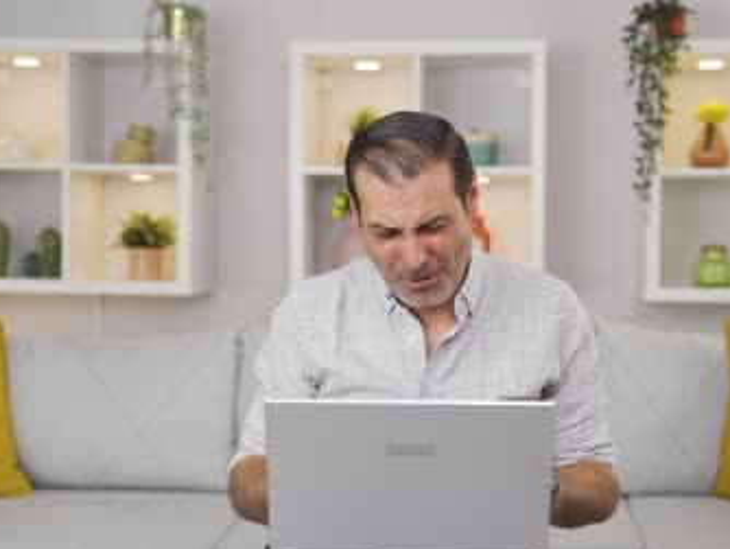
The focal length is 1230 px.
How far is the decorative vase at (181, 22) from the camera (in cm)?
354.5
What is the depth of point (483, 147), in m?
3.553
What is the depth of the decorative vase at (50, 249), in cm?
360.9
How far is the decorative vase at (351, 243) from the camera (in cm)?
358.6
